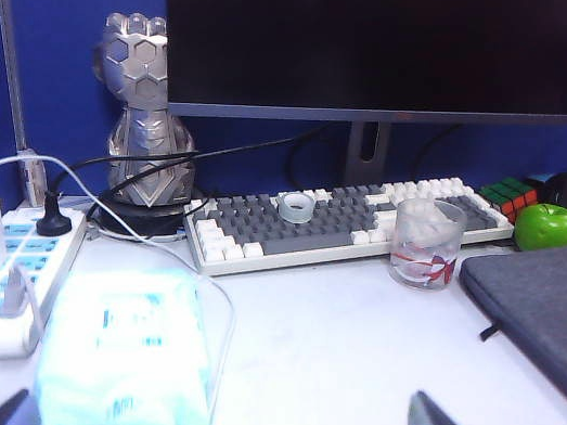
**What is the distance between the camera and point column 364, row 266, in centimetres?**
Maybe 62.7 centimetres.

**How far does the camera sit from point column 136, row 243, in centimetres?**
64.1 centimetres from the camera.

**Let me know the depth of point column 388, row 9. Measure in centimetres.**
Close to 59.6 centimetres.

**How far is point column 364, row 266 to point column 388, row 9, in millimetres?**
It comes to 316 millimetres.

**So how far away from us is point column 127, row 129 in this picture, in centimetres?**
65.0 centimetres, roughly.

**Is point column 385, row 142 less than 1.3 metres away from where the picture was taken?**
yes

